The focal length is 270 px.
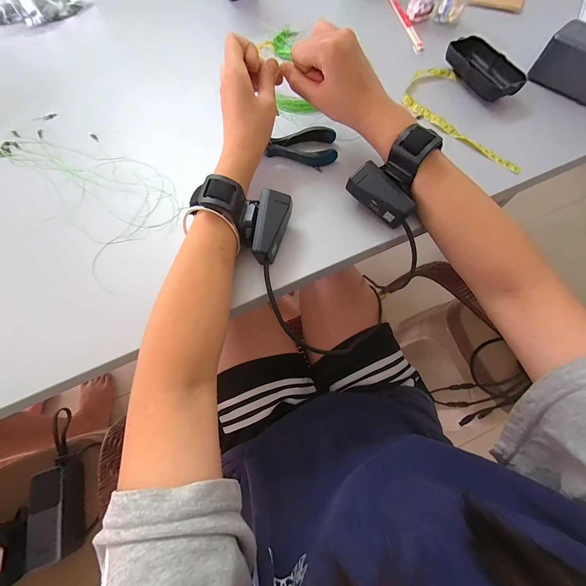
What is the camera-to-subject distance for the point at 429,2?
1.355 ft

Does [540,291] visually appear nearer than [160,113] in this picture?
Yes

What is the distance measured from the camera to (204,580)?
0.139m

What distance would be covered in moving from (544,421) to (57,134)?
0.633m

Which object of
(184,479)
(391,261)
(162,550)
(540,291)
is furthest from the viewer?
(391,261)

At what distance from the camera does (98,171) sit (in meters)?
0.337

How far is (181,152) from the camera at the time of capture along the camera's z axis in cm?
34.1

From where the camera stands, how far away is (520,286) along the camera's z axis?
24.1 cm

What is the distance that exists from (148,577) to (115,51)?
0.697 m

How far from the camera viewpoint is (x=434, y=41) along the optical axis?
0.442 metres

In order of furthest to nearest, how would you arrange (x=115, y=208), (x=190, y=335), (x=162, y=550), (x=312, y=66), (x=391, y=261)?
(x=391, y=261) → (x=115, y=208) → (x=312, y=66) → (x=190, y=335) → (x=162, y=550)

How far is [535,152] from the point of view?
1.410ft

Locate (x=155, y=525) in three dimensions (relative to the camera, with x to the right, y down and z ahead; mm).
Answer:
(-73, 124, 145)

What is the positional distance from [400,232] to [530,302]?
130mm

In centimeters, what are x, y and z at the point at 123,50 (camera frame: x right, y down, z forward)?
(-29.7, -42.5, 47.5)

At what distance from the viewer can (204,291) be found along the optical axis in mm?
225

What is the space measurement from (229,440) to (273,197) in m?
0.402

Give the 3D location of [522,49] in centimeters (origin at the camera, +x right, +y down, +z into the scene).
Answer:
(34.8, -36.8, 41.1)

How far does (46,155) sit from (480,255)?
1.723 feet

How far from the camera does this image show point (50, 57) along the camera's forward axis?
451mm

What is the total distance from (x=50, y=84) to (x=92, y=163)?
21.8 centimetres

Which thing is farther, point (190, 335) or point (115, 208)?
point (115, 208)

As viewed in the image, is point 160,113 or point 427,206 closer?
point 427,206
